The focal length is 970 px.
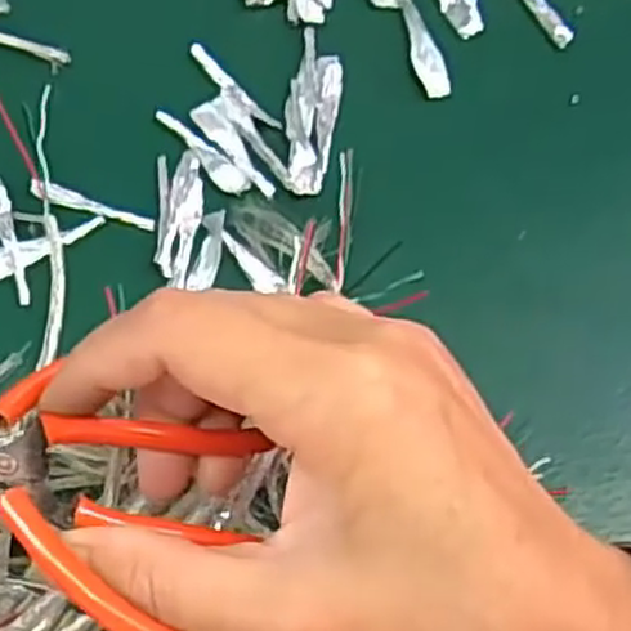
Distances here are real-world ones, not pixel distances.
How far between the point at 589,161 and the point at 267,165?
0.114 m

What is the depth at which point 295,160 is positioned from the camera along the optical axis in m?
0.358

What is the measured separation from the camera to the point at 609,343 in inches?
13.44

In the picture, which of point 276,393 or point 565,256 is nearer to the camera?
point 276,393

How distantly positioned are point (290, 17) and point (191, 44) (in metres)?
0.038

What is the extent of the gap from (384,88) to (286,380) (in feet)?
0.687

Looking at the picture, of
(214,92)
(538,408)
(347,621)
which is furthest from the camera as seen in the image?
(214,92)

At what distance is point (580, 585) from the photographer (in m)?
0.202

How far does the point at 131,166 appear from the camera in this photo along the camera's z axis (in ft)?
1.161

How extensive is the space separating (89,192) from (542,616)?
225 millimetres

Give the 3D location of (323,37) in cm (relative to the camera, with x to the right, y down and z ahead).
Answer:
(0.2, -10.0, 38.1)

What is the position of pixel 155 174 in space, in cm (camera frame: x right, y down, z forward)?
(-5.8, -4.9, 35.3)

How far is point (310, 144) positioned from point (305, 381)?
18.7 cm

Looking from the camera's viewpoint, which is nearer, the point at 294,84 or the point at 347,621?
the point at 347,621

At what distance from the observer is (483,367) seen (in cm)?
33.6

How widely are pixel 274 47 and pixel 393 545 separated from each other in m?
0.239

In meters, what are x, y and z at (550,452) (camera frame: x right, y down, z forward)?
(0.076, 0.045, 0.322)

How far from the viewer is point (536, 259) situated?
0.351 meters

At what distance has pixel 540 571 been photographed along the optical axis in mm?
196

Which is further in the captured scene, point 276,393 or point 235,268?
point 235,268

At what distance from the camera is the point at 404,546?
187mm

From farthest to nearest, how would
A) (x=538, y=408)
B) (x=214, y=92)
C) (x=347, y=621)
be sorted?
(x=214, y=92), (x=538, y=408), (x=347, y=621)

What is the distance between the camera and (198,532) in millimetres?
204
